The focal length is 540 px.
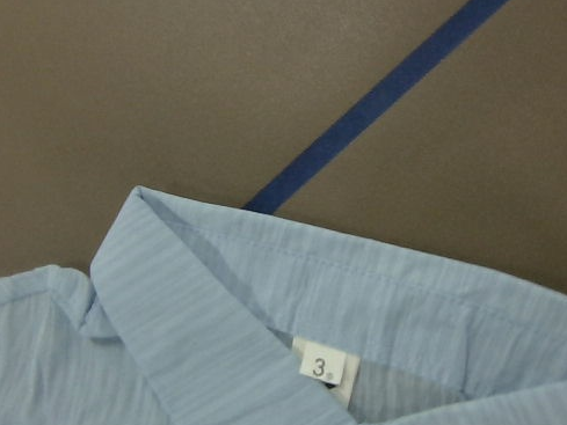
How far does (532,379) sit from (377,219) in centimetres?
7.6

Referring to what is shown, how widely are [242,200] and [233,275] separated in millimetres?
29

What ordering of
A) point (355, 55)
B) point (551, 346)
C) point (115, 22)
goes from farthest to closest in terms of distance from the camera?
point (115, 22)
point (355, 55)
point (551, 346)

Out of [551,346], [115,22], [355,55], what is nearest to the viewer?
[551,346]

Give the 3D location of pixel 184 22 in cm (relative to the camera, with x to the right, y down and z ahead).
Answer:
(-4.1, -8.0, 22.4)

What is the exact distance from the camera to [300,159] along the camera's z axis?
20.7 cm

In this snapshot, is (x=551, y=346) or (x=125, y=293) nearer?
(x=551, y=346)

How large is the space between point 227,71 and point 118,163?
0.059 metres

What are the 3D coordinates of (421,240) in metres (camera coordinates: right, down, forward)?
(0.050, 0.010, 0.194)

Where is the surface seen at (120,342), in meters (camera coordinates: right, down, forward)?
(-0.065, 0.051, 0.219)

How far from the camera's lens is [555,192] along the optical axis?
7.27 inches

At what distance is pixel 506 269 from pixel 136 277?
139 millimetres

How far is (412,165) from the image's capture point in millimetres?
197

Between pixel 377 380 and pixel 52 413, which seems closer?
pixel 377 380

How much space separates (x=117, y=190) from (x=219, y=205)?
4.7 centimetres

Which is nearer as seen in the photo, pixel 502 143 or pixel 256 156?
pixel 502 143

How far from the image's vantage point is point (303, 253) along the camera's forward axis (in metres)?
0.202

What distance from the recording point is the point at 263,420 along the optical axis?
0.641 ft

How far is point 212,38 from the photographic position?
0.722ft

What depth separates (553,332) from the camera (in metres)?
0.179

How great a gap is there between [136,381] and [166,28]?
0.473 ft

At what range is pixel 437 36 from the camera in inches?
7.81

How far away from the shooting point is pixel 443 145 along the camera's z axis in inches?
7.68
